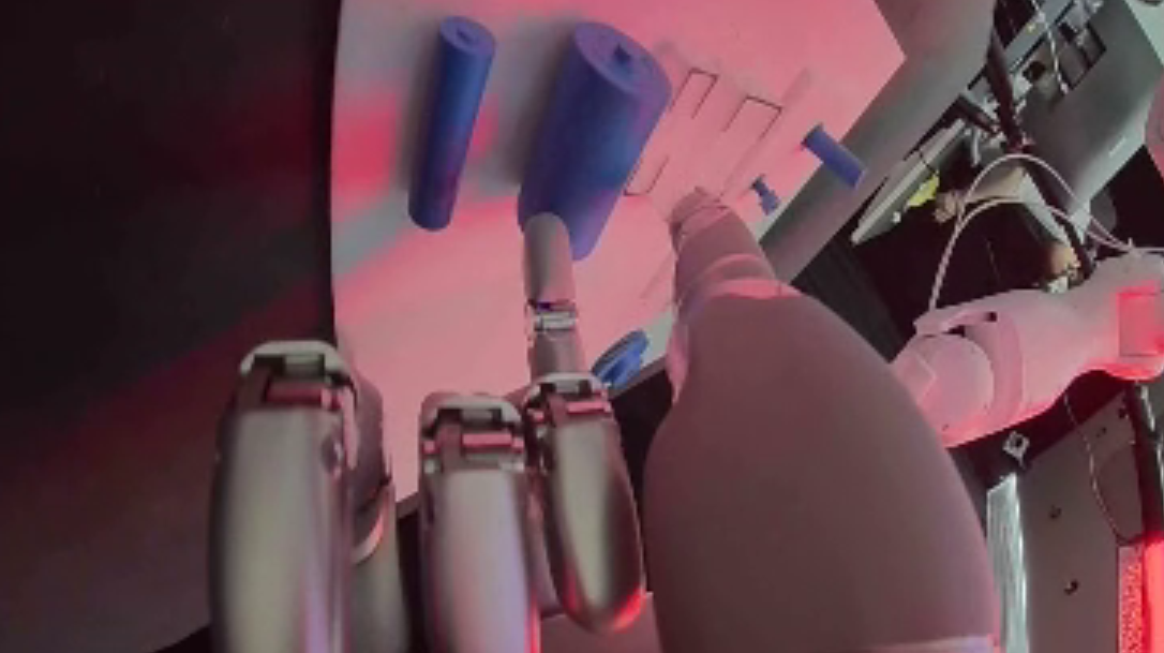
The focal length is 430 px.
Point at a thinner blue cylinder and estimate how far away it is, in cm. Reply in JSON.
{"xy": [448, 114], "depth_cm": 9.2}
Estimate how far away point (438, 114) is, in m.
0.09
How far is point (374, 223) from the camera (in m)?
0.12
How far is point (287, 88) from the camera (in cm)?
7.4
